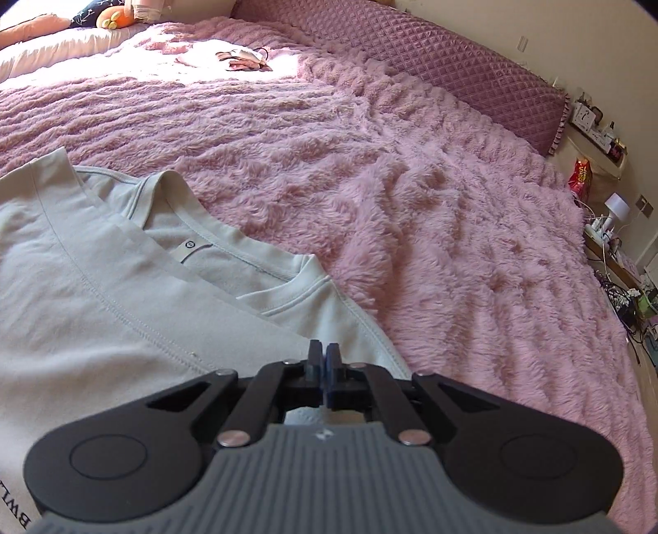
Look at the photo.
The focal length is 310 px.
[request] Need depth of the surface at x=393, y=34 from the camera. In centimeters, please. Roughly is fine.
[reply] roughly 119cm
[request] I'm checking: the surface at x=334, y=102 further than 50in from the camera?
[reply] no
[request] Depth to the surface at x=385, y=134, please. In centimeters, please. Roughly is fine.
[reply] roughly 75cm
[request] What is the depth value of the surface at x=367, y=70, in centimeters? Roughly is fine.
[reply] roughly 110cm
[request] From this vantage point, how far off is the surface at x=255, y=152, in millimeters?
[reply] roughly 407mm
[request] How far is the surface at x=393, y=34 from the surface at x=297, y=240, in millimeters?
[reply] roughly 1562mm
